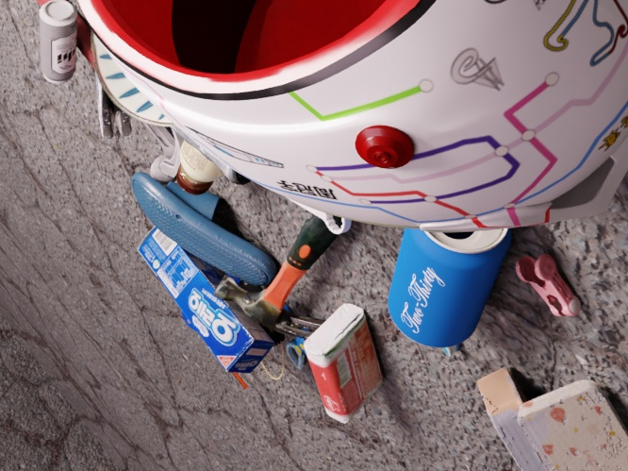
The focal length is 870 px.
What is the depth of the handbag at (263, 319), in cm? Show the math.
Edge pixels: (234, 295), (280, 342)
Actual size ≈ 8.8 cm
Apparent size = √((280 - 234)² + (342 - 295)²) = 66 px
Distance = focal length × actual size / apparent size = 870 × 8.8 / 66 = 116.0 cm
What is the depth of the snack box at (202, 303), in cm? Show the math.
Edge pixels: (150, 231), (256, 367)
Actual size ≈ 22.3 cm
Apparent size = √((256 - 150)² + (367 - 231)²) = 172 px
Distance = focal length × actual size / apparent size = 870 × 22.3 / 172 = 112.8 cm
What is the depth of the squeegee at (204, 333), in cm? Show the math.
Edge pixels: (178, 293), (248, 385)
Actual size ≈ 16.1 cm
Apparent size = √((248 - 178)² + (385 - 293)²) = 116 px
Distance = focal length × actual size / apparent size = 870 × 16.1 / 116 = 120.8 cm
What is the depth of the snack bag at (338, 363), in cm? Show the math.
Edge pixels: (328, 317), (355, 412)
Actual size ≈ 11.0 cm
Apparent size = √((355 - 328)² + (412 - 317)²) = 99 px
Distance = focal length × actual size / apparent size = 870 × 11.0 / 99 = 96.7 cm
